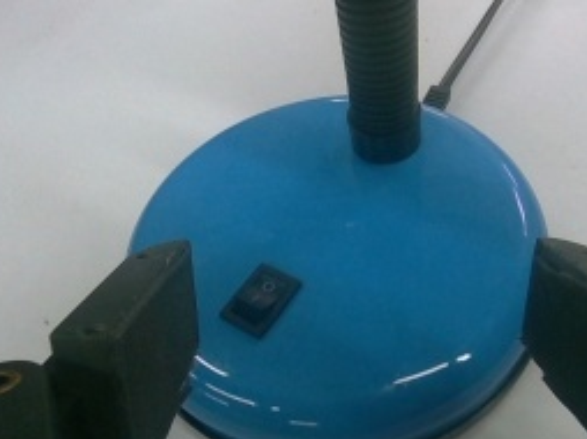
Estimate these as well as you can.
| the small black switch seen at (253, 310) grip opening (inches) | 0.5 |
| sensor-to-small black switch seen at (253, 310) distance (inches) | 5.7 |
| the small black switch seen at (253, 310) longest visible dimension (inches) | 0.8 |
